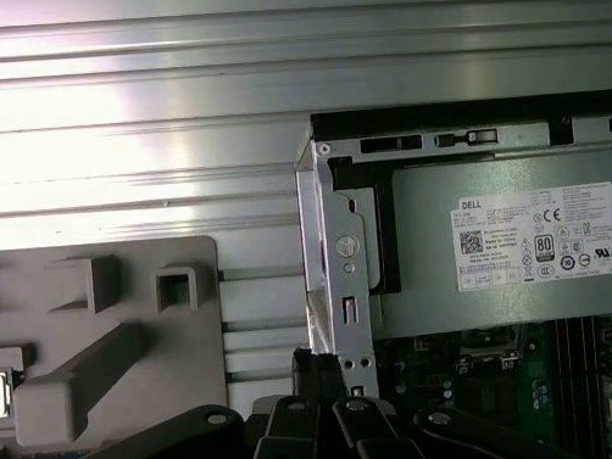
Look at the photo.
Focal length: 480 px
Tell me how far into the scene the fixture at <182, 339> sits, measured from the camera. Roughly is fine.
366 millimetres from the camera.
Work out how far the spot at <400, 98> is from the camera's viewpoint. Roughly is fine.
The spot at <400, 98> sits about 374 millimetres away.
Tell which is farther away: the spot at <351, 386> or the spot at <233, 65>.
The spot at <233, 65>.
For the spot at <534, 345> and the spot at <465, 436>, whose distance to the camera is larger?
My answer is the spot at <534, 345>.
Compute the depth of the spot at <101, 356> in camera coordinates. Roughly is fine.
Looks like 286 millimetres.
